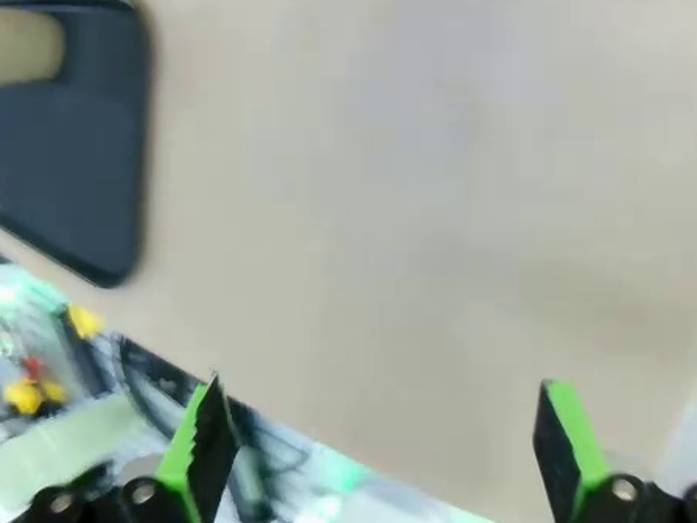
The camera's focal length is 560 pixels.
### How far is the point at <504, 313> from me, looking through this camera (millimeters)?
About 334 mm

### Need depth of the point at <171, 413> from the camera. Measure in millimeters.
About 736 mm

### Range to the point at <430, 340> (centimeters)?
About 36.2 cm

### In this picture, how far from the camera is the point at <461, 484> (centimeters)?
About 37.3 cm

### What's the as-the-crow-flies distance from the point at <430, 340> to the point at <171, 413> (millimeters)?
About 503 mm

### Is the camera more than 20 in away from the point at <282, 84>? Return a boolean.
False

